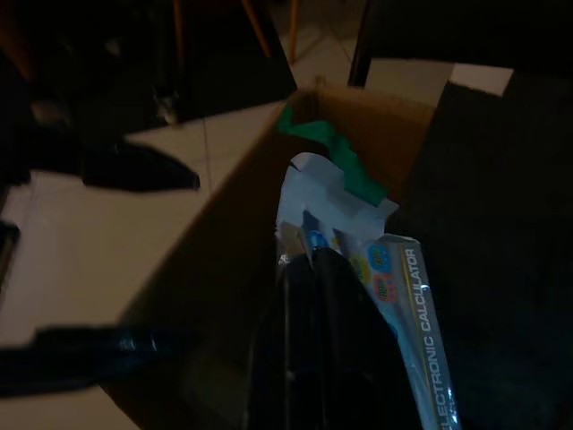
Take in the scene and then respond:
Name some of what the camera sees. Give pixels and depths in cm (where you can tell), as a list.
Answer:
- flat calculator package (410,304): 14.2 cm
- green scrap (331,149)

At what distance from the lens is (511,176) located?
10.70 inches

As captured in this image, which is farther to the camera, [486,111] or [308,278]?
[486,111]

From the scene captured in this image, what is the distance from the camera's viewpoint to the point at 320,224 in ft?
0.471

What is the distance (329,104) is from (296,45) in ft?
2.895

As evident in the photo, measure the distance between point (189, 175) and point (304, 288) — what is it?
0.117 m

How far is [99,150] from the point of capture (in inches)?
6.34

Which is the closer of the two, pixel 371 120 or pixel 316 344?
pixel 316 344

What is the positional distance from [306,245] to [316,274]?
1.64 inches

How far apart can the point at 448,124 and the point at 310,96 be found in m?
0.127

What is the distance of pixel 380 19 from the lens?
0.414 metres

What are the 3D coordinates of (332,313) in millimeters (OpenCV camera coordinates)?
(9, 21, 74)

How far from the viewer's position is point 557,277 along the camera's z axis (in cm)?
24.5

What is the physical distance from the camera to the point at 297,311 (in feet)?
0.249

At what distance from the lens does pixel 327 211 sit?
149 mm

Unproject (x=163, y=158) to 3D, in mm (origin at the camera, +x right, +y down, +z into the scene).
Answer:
(-59, -25, 173)

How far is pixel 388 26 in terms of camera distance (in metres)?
0.414

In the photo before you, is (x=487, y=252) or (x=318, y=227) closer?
(x=318, y=227)
